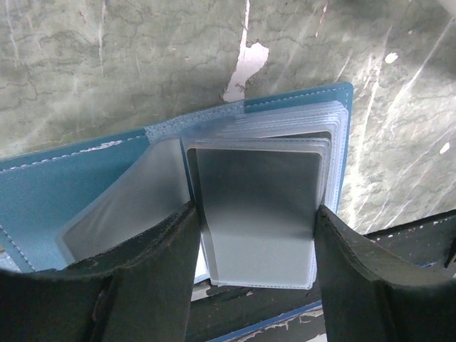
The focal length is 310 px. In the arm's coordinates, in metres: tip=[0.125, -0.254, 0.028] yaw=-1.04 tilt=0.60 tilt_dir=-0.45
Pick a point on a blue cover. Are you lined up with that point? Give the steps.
Blue cover: at (34, 188)
Where the gripper would land if it went straight down: (259, 208)
Gap right in the picture ≈ -0.084 m
Gap up in the picture ≈ 0.027 m
Picture right, in the arm's axes = (cos(yaw), sin(yaw)) = (cos(-1.04), sin(-1.04)) = (0.506, -0.862)
Picture up, in the arm's axes = (-sin(yaw), cos(yaw)) = (0.862, 0.506)
Move = gap right · picture right + gap up · picture up = -0.084 · (0.506, -0.862) + 0.027 · (0.862, 0.506) = (-0.019, 0.086) m
New position = tip + move = (0.125, -0.254) + (-0.019, 0.086) = (0.106, -0.168) m
Length of the move = √((-0.019)² + 0.086²) = 0.088 m
Lined up (within 0.02 m)? 0.088 ≥ 0.02, so no
